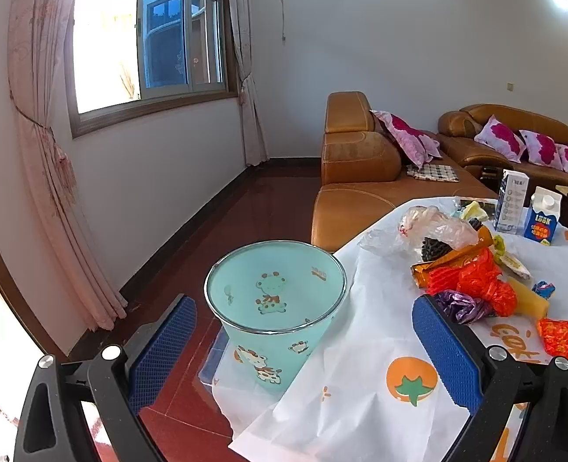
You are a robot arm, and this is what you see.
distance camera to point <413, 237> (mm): 366
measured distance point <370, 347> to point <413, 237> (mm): 176
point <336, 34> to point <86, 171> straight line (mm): 2495
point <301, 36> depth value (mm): 2208
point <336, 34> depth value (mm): 2132
